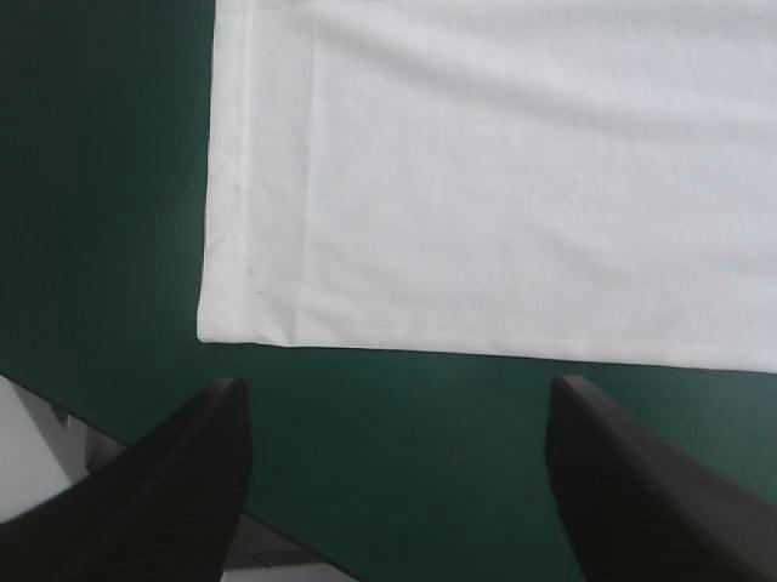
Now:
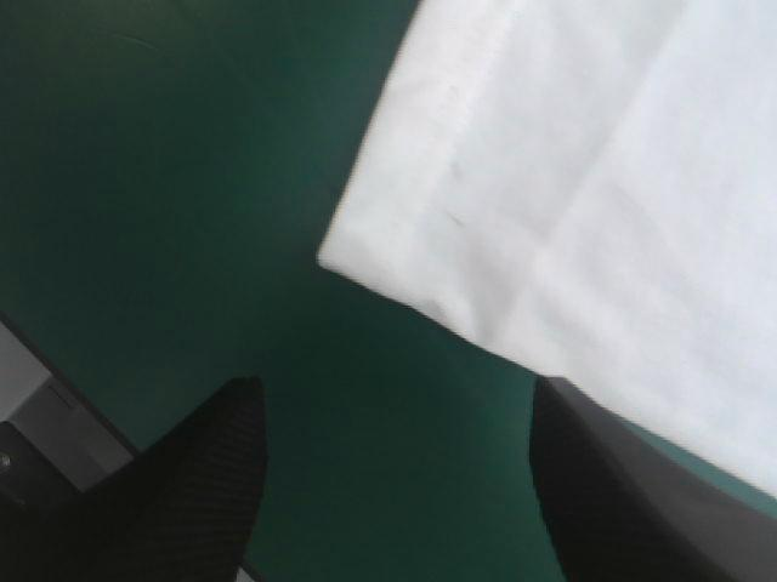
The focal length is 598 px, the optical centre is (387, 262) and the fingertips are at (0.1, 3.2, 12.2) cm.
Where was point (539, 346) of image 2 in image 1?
[317, 332]
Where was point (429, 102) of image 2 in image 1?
[225, 247]
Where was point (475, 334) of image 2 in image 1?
[286, 340]
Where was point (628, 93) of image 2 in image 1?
[301, 198]
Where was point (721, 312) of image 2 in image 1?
[390, 272]
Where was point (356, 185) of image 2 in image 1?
[203, 298]
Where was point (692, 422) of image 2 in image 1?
[402, 334]
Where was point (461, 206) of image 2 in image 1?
[259, 285]
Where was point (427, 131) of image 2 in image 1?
[229, 259]
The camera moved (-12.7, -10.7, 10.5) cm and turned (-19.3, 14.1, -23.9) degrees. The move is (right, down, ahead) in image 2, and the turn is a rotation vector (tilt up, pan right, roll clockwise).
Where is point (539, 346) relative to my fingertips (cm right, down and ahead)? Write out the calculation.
In image 1: (317, 332)
Lens distortion: small
Corrected for the turn = (317, 332) rotated by (19.3, -14.1, 23.9) degrees = (178, 60)
Disparity in x = 178 - 539 = -361 px
Pixels from centre = 178 - 387 = -209 px
Depth = (focal length · move right - pixels from centre · move ahead) / disparity = (598 · (-12.7) - (-209) · 10.5) / (-361) = (-7594.6 - (-2194.5)) / (-361) = -5400.1 / (-361) = 15.0 cm
Right of the camera = (x - centre x) · depth / focal length = (539 - 387) · 15.0 / 598 = 3.8 cm
Down from the camera = (y - centre y) · depth / focal length = (346 - 262) · 15.0 / 598 = 2.1 cm
From the fingertips = (right, down, depth) - fingertips = (3.8, 2.1, 15.0) - (0.1, 3.2, 12.2) = (3.7, -1.1, 2.8) cm
Would closing now pinch that exact spot? no
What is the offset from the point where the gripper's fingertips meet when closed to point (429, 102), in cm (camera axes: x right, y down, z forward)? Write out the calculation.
In image 1: (225, 247)
Lens distortion: small
Corrected for the turn = (225, 247) rotated by (19.3, -14.1, 23.9) degrees = (103, -88)
Disparity in x = 103 - 429 = -326 px
Pixels from centre = 103 - 387 = -284 px
Depth = (focal length · move right - pixels from centre · move ahead) / disparity = (598 · (-12.7) - (-284) · 10.5) / (-326) = (-7594.6 - (-2982)) / (-326) = -4612.6 / (-326) = 14.1 cm
Right of the camera = (x - centre x) · depth / focal length = (429 - 387) · 14.1 / 598 = 1.0 cm
Down from the camera = (y - centre y) · depth / focal length = (102 - 262) · 14.1 / 598 = -3.8 cm
From the fingertips = (right, down, depth) - fingertips = (1.0, -3.8, 14.1) - (0.1, 3.2, 12.2) = (0.9, -7.0, 1.9) cm
Would closing now pinch that exact spot? no
